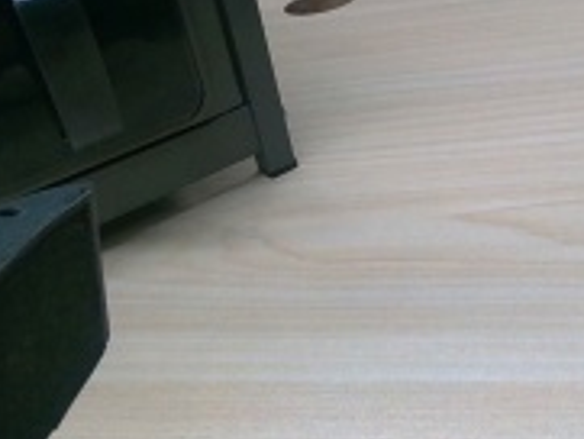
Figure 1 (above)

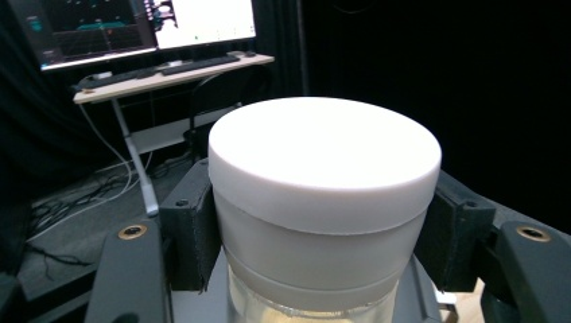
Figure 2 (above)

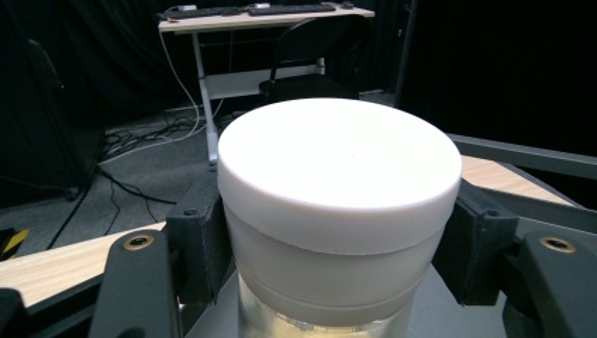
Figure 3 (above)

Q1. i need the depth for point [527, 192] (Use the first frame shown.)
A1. The distance from the camera to point [527, 192] is 32.9 centimetres.

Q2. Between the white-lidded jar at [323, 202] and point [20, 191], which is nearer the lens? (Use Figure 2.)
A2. Of point [20, 191] and the white-lidded jar at [323, 202], the camera is closer to the white-lidded jar at [323, 202].

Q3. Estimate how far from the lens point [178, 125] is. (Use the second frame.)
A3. The picture puts point [178, 125] at a depth of 201.3 centimetres.

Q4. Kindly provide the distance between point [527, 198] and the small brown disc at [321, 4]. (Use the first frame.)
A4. The vector from point [527, 198] to the small brown disc at [321, 4] has a length of 41.1 centimetres.

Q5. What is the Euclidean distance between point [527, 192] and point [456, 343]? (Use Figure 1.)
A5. The distance separating point [527, 192] and point [456, 343] is roughly 10.5 centimetres.

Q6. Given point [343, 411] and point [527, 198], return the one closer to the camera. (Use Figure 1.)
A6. Looking at point [343, 411] and point [527, 198], what sits nearer the lens is point [343, 411].

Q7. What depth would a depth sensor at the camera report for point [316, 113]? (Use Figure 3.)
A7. From the lens, point [316, 113] is about 8.4 centimetres away.

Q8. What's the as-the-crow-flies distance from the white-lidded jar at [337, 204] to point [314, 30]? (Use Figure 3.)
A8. The 3D distance between the white-lidded jar at [337, 204] and point [314, 30] comes to 133.9 centimetres.

